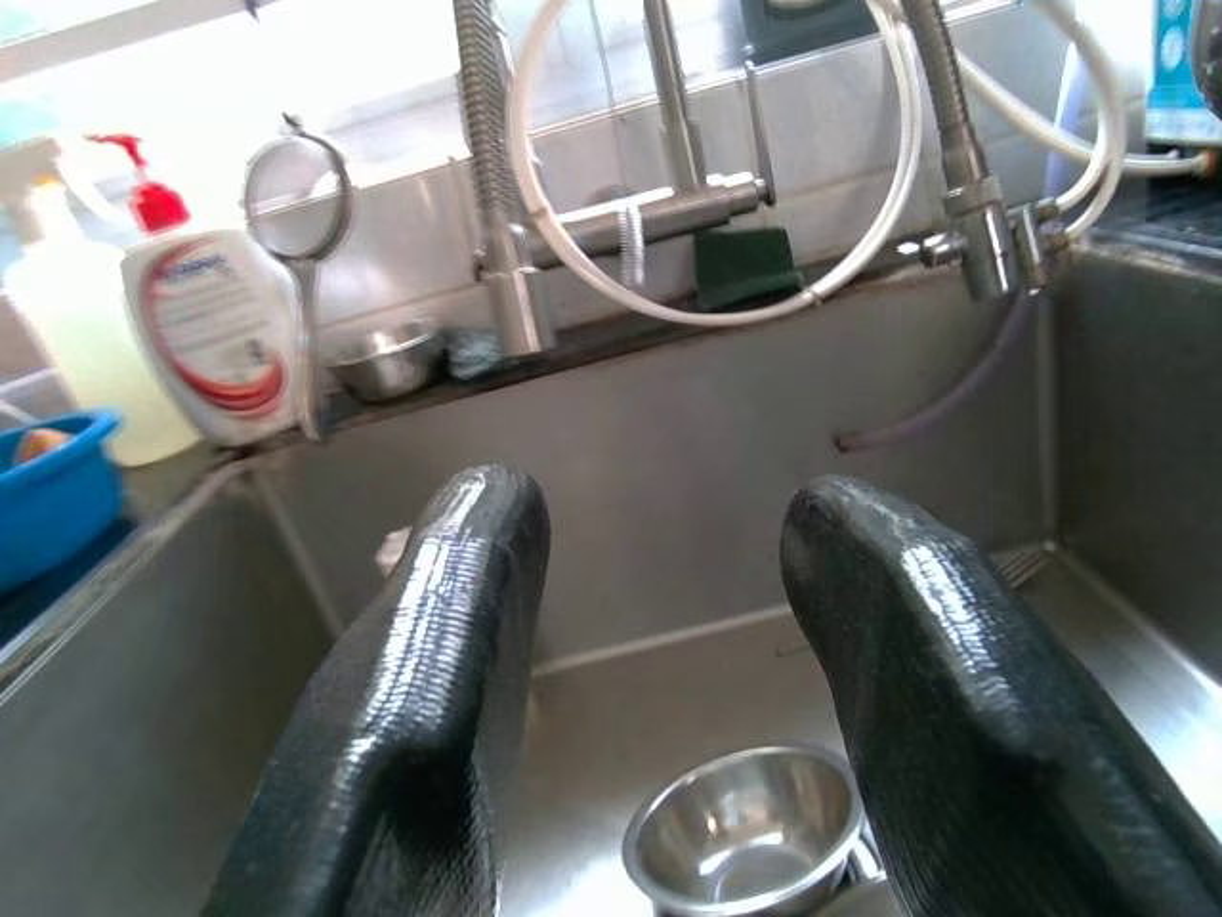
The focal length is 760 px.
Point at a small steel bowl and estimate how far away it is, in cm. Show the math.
Pixel: (384, 363)
Edge pixels: (339, 379), (442, 345)
Size in pixels = sqrt((442 - 339)^2 + (379 - 345)^2) = 108 px
Actual size: about 6.7 cm
Depth = focal length * actual size / size in pixels = 760 * 6.7 / 108 = 47.1 cm
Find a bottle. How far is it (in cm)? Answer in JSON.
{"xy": [210, 297], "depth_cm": 44.3}
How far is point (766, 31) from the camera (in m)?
0.495
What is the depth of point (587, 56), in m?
0.454
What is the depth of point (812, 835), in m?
0.367
